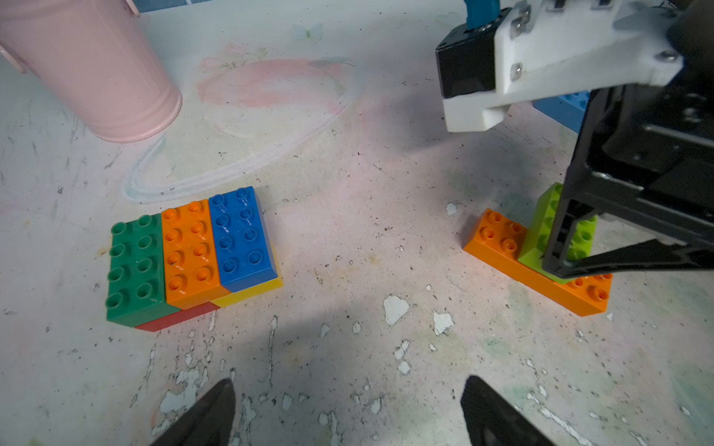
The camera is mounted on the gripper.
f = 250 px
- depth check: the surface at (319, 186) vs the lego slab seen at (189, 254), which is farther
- The surface at (319, 186)
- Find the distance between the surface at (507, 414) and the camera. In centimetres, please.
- 7.2 cm
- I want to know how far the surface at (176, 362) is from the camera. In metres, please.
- 0.172 m
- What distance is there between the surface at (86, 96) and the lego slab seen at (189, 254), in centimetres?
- 17.4 cm
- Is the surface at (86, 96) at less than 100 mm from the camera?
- No
